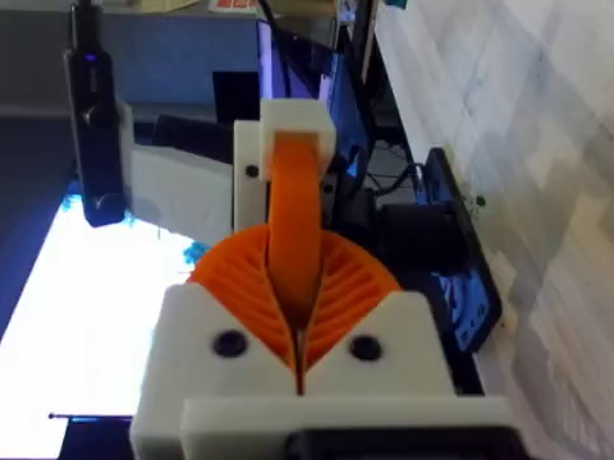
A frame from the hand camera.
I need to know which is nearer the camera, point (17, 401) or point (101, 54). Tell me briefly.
Point (101, 54), by the look of it.
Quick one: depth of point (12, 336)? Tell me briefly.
Somewhere near 2.56 meters.
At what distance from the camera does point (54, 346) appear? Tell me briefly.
Approximately 2.56 meters.
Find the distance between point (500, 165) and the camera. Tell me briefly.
Somewhere near 0.36 meters.
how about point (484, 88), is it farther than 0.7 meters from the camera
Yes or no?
No
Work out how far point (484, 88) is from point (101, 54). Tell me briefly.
approx 0.29 meters
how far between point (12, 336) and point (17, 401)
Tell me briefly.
Straight line: 0.40 meters.
